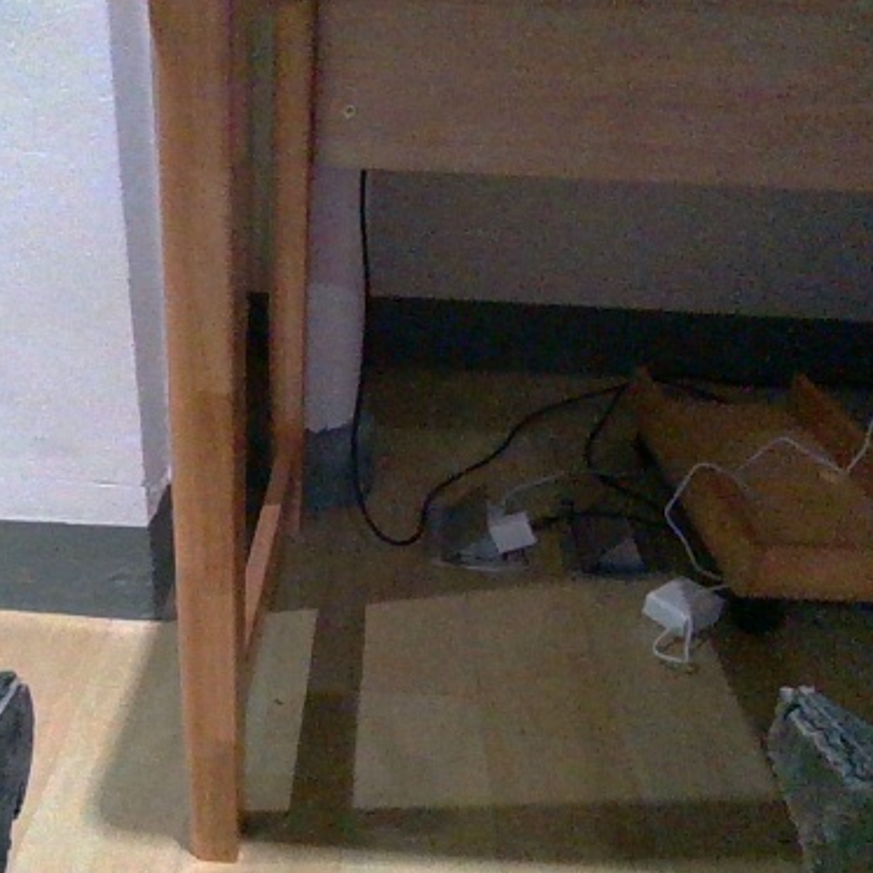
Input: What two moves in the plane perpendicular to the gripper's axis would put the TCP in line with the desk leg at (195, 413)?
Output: It's 0.07 m to the left and 0.12 m down in the gripper's frame.
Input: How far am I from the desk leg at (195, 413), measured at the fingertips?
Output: Distance is 0.40 m.
